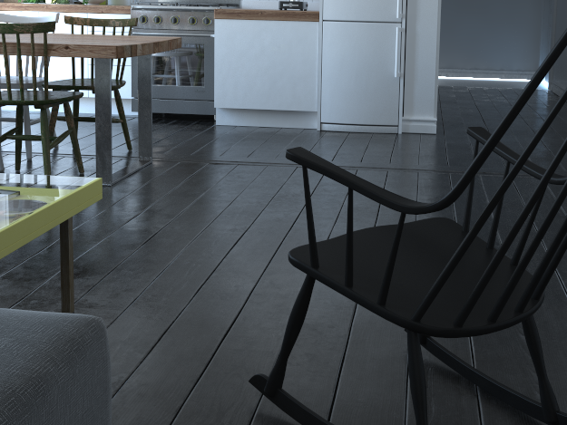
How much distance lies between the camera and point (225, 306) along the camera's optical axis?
2570 millimetres

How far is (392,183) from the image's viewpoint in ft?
13.9

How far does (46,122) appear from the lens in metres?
4.01

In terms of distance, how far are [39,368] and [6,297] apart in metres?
1.68

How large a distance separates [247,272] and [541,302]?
1.35 m

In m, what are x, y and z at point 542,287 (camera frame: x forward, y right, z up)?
(1.69, 0.55, -0.16)

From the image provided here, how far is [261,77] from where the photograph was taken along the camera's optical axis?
588cm

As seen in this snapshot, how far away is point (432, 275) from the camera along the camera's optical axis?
69.6 inches

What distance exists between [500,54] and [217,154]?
636 cm

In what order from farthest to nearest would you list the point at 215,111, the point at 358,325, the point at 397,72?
1. the point at 215,111
2. the point at 397,72
3. the point at 358,325

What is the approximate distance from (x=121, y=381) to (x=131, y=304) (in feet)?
1.67

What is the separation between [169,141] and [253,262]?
2585 mm

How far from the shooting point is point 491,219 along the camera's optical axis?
11.6 feet

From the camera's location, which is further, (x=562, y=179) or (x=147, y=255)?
(x=147, y=255)

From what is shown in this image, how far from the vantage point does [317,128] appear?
590cm

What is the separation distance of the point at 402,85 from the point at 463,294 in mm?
4181

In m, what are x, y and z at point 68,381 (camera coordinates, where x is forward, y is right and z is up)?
(1.11, -0.28, -0.22)

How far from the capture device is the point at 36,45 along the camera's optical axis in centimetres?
387

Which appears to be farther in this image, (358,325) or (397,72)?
(397,72)

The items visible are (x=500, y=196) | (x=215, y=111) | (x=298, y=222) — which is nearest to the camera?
(x=500, y=196)

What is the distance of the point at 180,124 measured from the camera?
6.11 metres

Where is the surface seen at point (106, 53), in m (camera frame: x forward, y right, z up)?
(3.81, -0.84, 0.76)

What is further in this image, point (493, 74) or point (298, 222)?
point (493, 74)
